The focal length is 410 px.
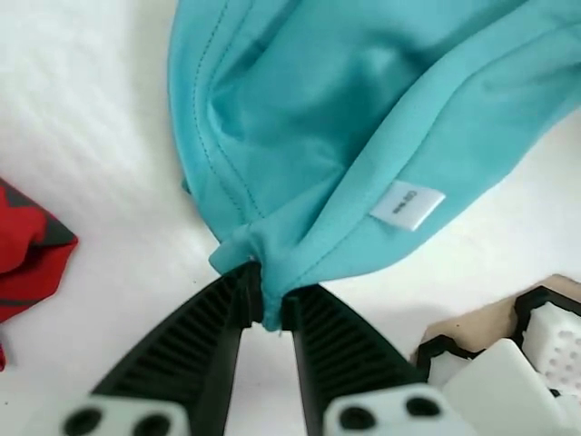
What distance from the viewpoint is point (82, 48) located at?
0.446 feet

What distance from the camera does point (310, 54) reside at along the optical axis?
0.13 metres

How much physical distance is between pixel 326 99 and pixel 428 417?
0.10 meters

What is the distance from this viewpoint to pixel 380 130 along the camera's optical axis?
14.2 centimetres

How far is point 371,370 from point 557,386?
18.6cm

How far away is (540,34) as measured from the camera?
0.439 ft

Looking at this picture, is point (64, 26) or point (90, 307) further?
point (90, 307)

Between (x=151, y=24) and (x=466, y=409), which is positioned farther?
(x=466, y=409)

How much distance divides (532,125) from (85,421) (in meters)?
0.16

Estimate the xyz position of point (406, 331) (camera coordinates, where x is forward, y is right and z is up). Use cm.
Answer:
(21.1, 6.4, -6.0)

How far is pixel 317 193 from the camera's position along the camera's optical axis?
0.471 ft

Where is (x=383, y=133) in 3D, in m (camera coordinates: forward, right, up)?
(0.141, 0.035, 0.027)

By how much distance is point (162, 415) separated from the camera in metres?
0.07

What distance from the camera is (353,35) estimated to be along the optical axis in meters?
0.13

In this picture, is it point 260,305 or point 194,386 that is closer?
point 194,386

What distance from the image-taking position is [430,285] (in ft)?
0.65

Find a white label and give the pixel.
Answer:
(408, 204)
